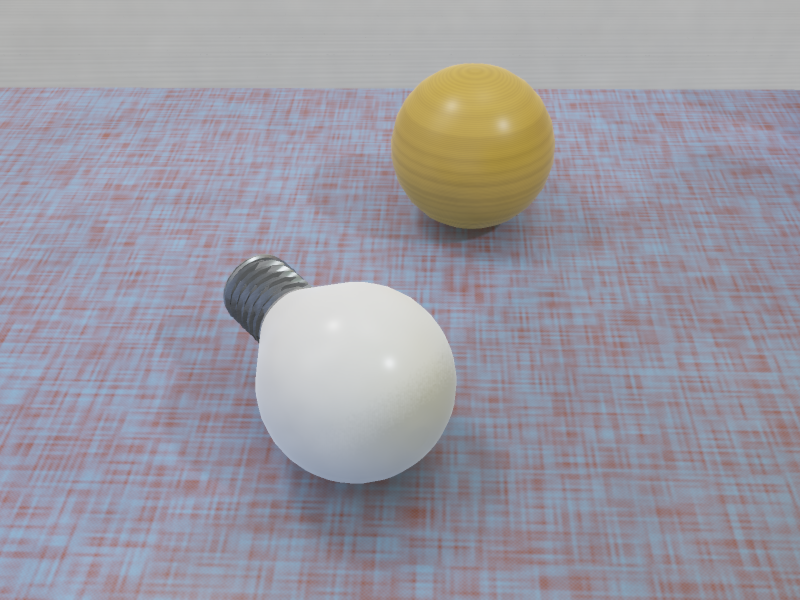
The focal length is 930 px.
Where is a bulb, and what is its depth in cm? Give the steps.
Position in the image: (343, 371)
Opposite edges: (256, 388), (439, 328)
Size in pixels = √((439 − 256)² + (388 − 328)²) = 193 px
Actual size ≈ 5.5 cm
Depth = focal length × actual size / size in pixels = 930 × 5.5 / 193 = 26.5 cm
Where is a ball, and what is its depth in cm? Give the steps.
Position in the image: (473, 145)
Opposite edges: (473, 63), (473, 228)
Size in pixels = 228 − 63 = 165 px
Actual size ≈ 6.4 cm
Depth = focal length × actual size / size in pixels = 930 × 6.4 / 165 = 36.1 cm
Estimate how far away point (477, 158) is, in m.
0.350
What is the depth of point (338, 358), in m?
0.250
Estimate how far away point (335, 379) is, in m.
0.249
